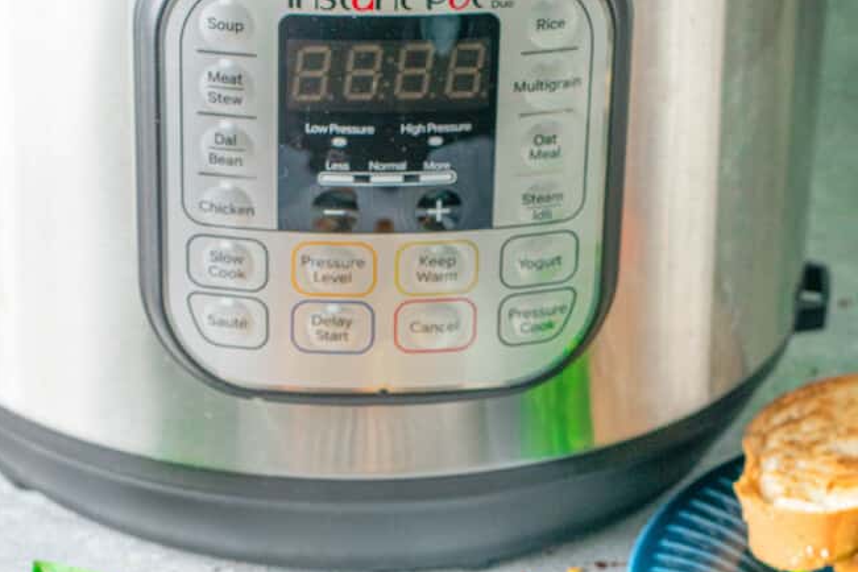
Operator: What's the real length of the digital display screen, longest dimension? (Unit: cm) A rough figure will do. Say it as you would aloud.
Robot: seven centimetres
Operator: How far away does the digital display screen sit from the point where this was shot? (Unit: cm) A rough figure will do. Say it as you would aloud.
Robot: ninety-one centimetres
